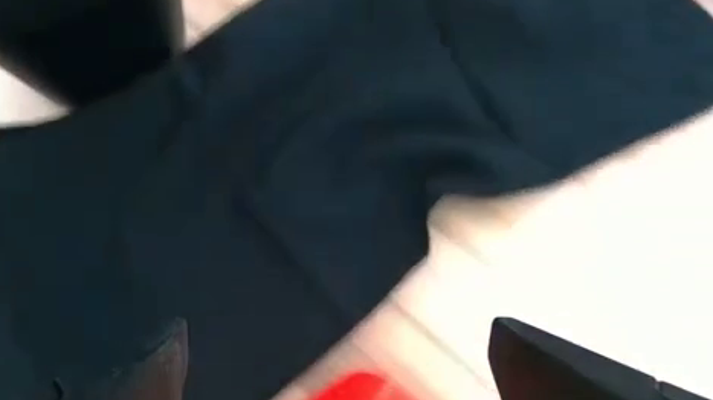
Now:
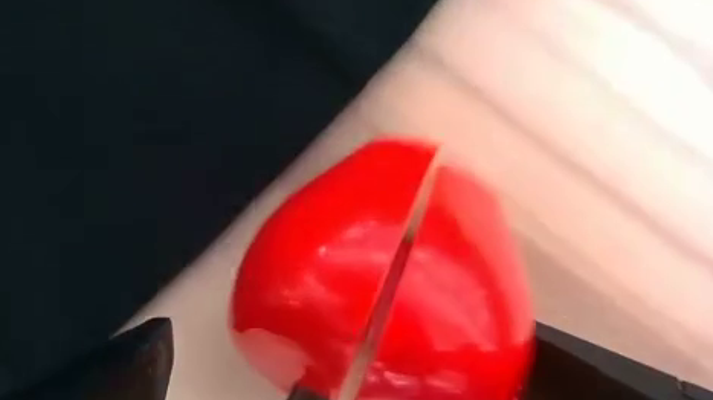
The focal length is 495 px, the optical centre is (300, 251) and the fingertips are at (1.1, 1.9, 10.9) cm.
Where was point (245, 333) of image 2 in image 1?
out of view
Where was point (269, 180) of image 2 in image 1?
[289, 379]
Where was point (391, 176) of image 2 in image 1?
[360, 394]
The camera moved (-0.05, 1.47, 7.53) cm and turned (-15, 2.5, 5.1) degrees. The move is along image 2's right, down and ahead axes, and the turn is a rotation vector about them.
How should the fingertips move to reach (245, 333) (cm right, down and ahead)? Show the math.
Same point in image 1: out of view, so can't triangulate
Depth by eye ≈ 9.4 cm
Right of the camera = (x - centre x) × depth / focal length = (245 - 300) × 9.4 / 495 = -1.0 cm
Down from the camera = (y - centre y) × depth / focal length = (333 - 251) × 9.4 / 495 = 1.6 cm
Offset = (right, down, depth) - fingertips = (-1.0, 1.6, 9.4) - (1.1, 1.9, 10.9) = (-2.1, -0.3, -1.5) cm
Between the fingers? maybe
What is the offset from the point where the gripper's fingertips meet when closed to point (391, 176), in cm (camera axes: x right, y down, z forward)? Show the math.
Same point in image 1: (360, 394)
Lens distortion: small
Without the rotation = (360, 394) rotated by (15, -2.5, -5.1) degrees = (343, 256)
Parallax in y = 256 - 176 = 80 px
Pixels from centre = 256 - 251 = 5 px
Depth = (focal length × move down - pixels from centre × move ahead) / parallax = (495 × 1.47 - 5 × 7.53) / 80 = (727.65 - 37.65) / 80 = 690 / 80 = 8.6 cm
Right of the camera = (x - centre x) × depth / focal length = (391 - 300) × 8.6 / 495 = 1.6 cm
Down from the camera = (y - centre y) × depth / focal length = (176 - 251) × 8.6 / 495 = -1.3 cm
Offset = (right, down, depth) - fingertips = (1.6, -1.3, 8.6) - (1.1, 1.9, 10.9) = (0.5, -3.2, -2.3) cm
Between the fingers? no
